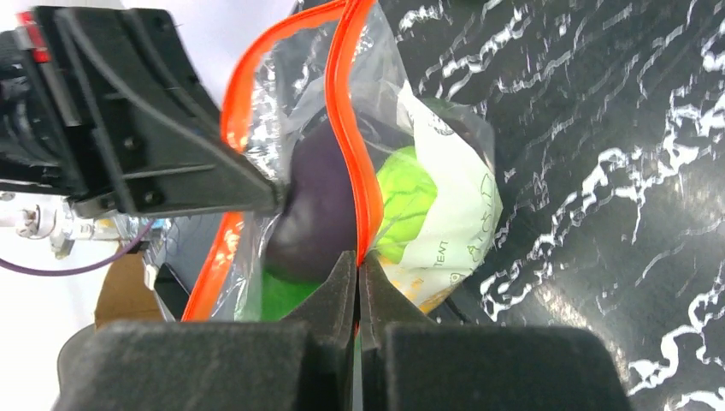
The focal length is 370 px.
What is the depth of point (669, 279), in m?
0.329
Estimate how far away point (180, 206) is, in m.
0.199
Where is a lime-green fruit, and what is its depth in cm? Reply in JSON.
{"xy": [409, 188], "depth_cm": 15.3}
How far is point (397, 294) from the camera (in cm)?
9.9
